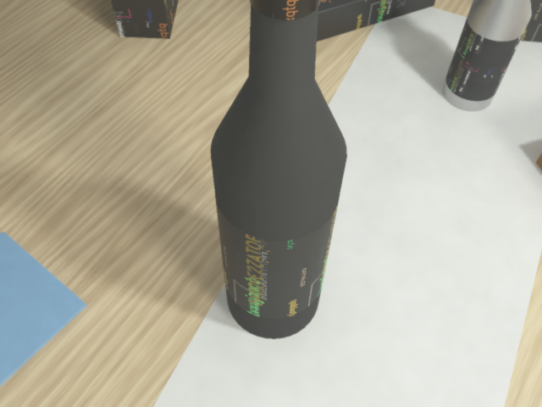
real distance the spot at [478, 18] to the spot at [309, 4]	0.344 m
the spot at [27, 266] → the spot at [280, 103] length	0.313 m
more distant of the spot at [488, 53] / the spot at [309, 4]	The spot at [488, 53]
the spot at [374, 259] distance to camera	0.494 m
closer: the spot at [294, 0] or the spot at [27, 266]	The spot at [294, 0]
distance the spot at [488, 53] to the spot at [294, 0]	0.368 m
